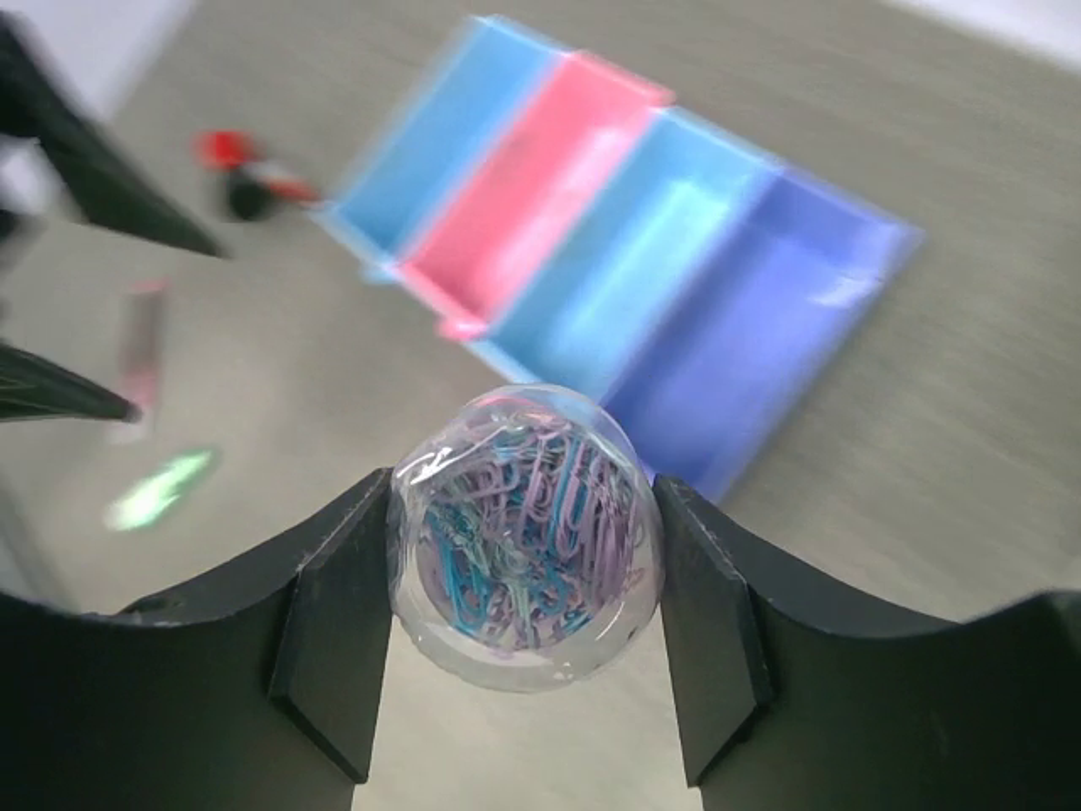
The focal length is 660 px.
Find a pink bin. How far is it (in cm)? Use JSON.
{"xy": [549, 164], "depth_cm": 42.8}
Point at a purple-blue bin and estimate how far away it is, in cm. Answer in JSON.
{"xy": [782, 291], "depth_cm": 38.2}
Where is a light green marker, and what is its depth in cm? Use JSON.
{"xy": [144, 506], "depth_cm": 50.5}
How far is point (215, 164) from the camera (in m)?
0.579
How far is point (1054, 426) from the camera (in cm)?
32.7
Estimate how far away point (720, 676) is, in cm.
9.0
